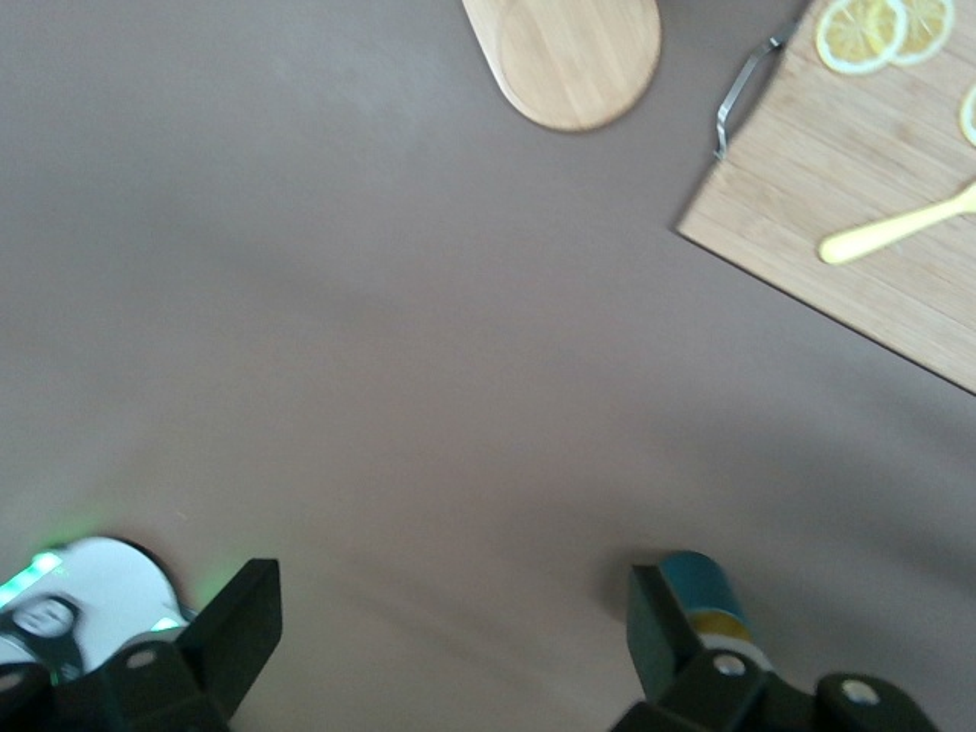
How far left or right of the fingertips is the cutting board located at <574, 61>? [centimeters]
7.6 cm to the right
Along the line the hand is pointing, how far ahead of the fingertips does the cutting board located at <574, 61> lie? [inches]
13.3 in
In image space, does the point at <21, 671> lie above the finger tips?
no
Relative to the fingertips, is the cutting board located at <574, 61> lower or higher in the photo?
higher
